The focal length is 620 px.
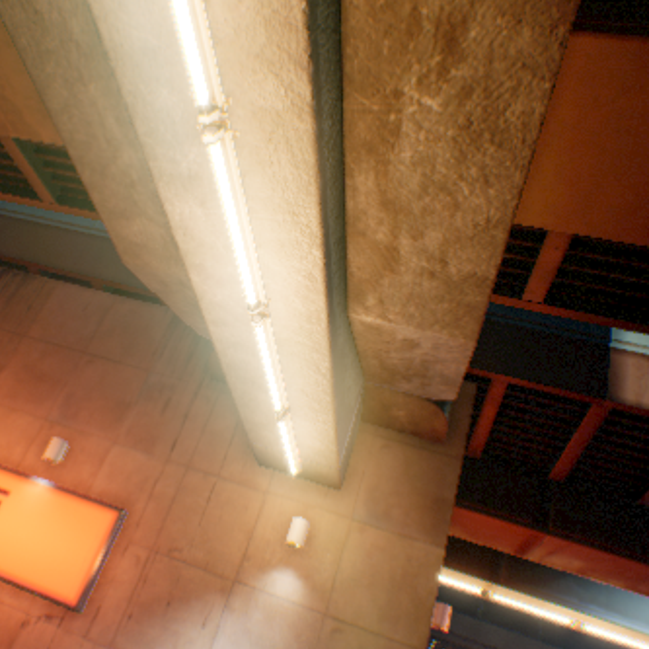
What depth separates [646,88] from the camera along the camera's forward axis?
4917mm

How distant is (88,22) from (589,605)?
18.9 m

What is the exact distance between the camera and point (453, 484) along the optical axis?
10753 millimetres

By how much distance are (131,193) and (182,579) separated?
21.5ft

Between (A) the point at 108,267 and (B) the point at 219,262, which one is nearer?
(B) the point at 219,262

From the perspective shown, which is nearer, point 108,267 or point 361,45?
point 361,45

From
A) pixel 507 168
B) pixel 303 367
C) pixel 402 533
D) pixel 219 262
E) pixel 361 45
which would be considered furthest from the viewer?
pixel 402 533

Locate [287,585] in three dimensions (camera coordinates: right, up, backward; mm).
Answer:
(-625, -4067, -9964)

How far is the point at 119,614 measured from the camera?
32.1 feet

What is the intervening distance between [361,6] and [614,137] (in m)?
2.57

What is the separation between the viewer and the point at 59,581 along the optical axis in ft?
32.4

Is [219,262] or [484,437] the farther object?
[484,437]

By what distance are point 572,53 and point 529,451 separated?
1090cm

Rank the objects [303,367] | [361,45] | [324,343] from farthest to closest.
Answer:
[303,367] → [324,343] → [361,45]

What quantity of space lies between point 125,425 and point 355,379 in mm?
4819

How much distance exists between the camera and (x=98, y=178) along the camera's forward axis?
252 inches

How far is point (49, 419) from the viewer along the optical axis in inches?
456

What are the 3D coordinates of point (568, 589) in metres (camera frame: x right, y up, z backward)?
(6.57, -7.21, -18.22)

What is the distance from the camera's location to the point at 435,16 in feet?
13.0

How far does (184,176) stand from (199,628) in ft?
24.7

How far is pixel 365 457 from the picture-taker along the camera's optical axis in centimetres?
1104

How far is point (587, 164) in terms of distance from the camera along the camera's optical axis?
564cm

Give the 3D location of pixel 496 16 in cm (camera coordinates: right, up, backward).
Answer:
(104, 190, -387)
